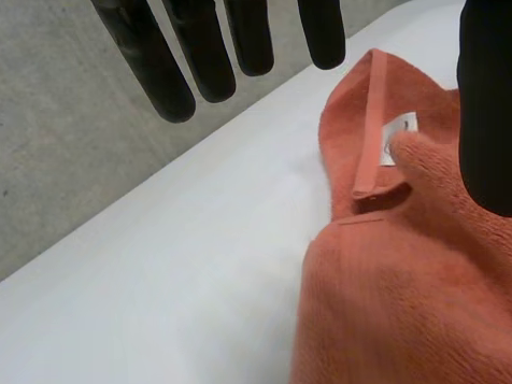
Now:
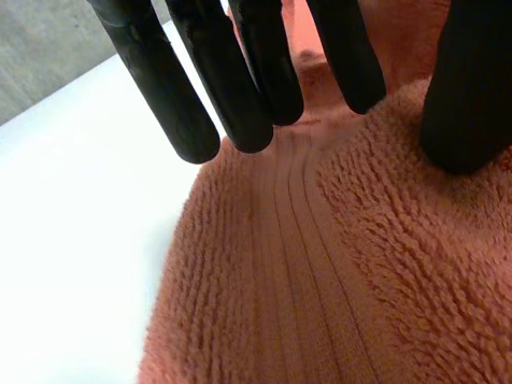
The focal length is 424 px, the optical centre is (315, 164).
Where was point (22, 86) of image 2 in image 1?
[162, 149]
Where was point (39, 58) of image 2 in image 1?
[175, 128]
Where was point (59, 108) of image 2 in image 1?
[191, 169]
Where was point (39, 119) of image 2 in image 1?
[177, 178]
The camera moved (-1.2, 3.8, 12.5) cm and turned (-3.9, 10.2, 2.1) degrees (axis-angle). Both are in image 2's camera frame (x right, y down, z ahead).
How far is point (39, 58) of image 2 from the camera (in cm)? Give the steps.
Match in image 1: (175, 128)
Lens distortion: small
Without the rotation = (175, 128) rotated by (3.9, -10.2, -2.1) degrees = (81, 102)
Shift in y = 102 - 58 = 44 px
Pixels from centre = 102 - 164 = -62 px
Depth = (focal length * move down - pixels from centre * move ahead) / shift = (424 * 3.8 - (-62) * 12.5) / 44 = (1611.2 - (-775)) / 44 = 2386.2 / 44 = 54.2 cm
